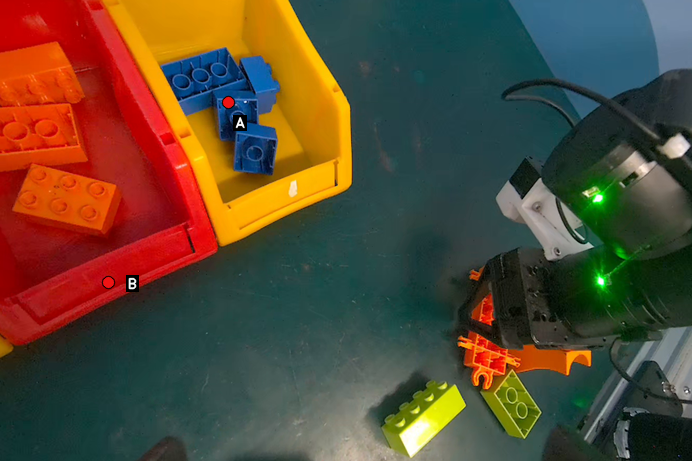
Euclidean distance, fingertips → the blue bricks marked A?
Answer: I estimate 10.0 inches.
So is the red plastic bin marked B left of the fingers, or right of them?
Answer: Hmm, left.
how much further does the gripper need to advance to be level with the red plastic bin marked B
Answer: It's 4.7 inches.
